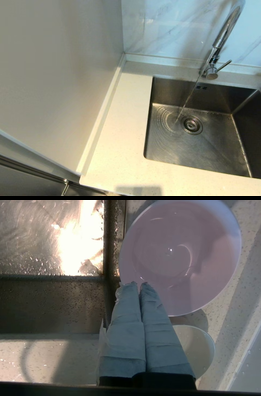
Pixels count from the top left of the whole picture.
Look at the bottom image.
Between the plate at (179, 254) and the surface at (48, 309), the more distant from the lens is the surface at (48, 309).
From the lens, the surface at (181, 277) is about 234 mm away.
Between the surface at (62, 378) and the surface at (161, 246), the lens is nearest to the surface at (161, 246).
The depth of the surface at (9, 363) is 271 mm.
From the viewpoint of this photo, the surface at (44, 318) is 312 mm away.
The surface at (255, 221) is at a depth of 220 mm.
